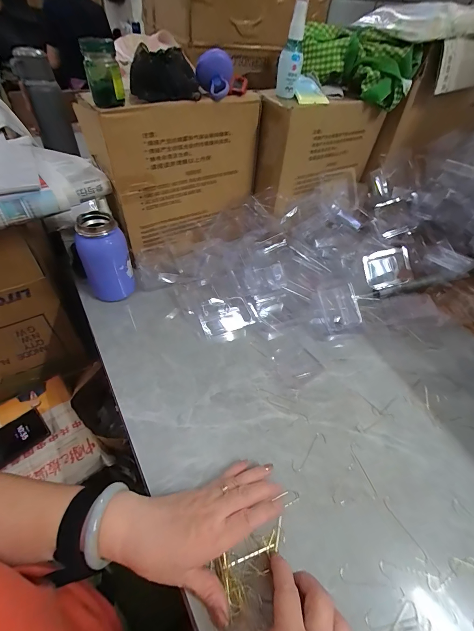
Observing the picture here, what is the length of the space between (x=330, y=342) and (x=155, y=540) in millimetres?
366

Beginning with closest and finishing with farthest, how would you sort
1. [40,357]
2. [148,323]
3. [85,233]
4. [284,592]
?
[284,592]
[85,233]
[148,323]
[40,357]

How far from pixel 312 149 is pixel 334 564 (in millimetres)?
639

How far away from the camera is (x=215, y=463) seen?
0.35 m

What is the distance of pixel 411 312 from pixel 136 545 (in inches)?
21.82

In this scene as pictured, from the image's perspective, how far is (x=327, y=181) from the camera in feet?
2.12

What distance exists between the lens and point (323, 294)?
535 mm

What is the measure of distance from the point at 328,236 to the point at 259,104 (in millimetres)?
274

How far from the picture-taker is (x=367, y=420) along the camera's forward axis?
406 millimetres

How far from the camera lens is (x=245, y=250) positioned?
0.57m

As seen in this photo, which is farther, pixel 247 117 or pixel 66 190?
pixel 247 117

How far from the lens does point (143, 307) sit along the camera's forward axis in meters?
0.52

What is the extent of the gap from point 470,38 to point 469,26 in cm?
2.6

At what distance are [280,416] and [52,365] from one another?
0.62 m

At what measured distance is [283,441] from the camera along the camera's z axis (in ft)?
1.24

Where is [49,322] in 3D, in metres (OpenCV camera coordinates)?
(-0.417, 0.015, 0.637)

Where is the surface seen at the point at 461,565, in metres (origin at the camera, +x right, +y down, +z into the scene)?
(0.239, 0.265, 0.305)

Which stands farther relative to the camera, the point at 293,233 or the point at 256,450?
the point at 293,233

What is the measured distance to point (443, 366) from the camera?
0.48 meters

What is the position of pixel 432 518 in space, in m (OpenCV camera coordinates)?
(0.225, 0.234, 0.331)

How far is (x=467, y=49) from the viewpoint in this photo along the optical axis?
0.54 metres

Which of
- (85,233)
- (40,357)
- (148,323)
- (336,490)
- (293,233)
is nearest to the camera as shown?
(336,490)

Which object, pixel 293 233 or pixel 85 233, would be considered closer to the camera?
pixel 85 233
